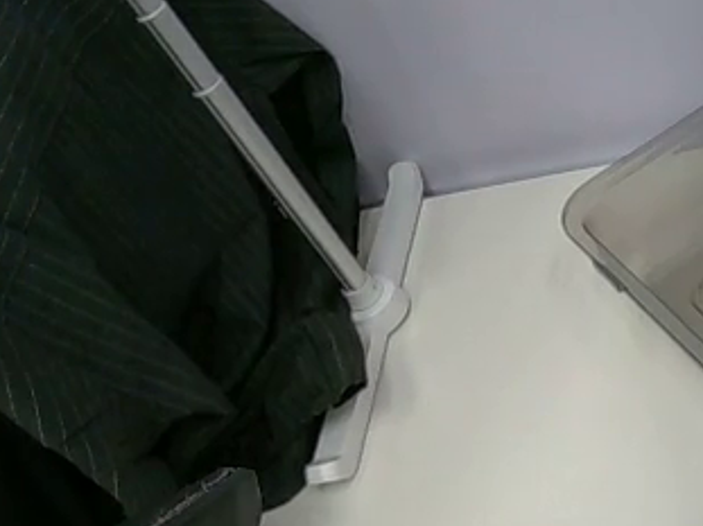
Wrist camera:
depth of the surface at (175,378) = 62.1cm
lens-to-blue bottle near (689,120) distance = not in this picture
the outer black shirt near (23,204) depth estimate = 59.9cm
